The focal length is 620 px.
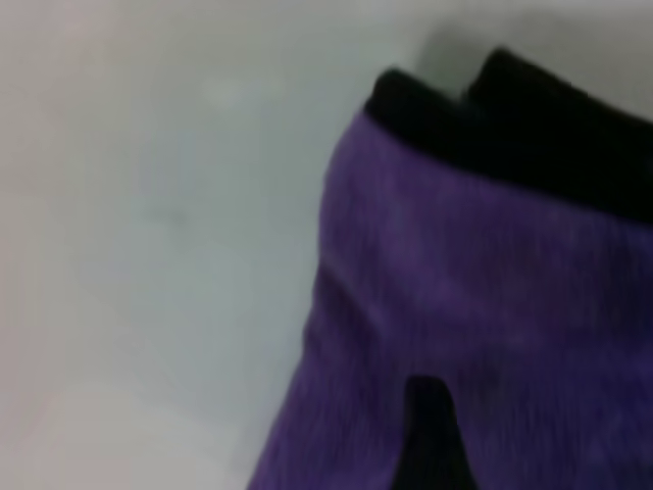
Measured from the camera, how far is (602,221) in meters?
0.127

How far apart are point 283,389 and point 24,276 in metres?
0.073

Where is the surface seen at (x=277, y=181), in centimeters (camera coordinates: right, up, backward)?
(-1.1, 1.7, -14.8)

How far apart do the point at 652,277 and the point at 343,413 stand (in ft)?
0.236

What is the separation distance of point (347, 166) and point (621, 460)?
0.086m

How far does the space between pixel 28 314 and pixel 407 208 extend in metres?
0.102

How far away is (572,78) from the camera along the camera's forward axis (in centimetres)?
13.5

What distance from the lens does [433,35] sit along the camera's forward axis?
0.139 m

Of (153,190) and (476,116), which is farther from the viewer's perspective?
(153,190)

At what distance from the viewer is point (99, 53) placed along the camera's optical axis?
0.494 ft

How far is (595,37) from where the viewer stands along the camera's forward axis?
0.439ft

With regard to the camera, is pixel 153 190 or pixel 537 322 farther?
pixel 153 190

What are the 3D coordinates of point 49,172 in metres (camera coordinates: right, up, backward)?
(-0.068, 0.020, -0.157)

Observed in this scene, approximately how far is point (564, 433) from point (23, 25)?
157 millimetres

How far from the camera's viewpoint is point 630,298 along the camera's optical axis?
12.7 centimetres

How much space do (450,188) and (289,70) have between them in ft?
0.153

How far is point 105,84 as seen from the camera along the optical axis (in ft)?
0.497

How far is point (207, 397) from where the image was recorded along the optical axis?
158 mm

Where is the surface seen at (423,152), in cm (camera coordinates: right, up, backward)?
(2.2, 2.1, -13.2)

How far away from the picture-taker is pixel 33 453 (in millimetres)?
168
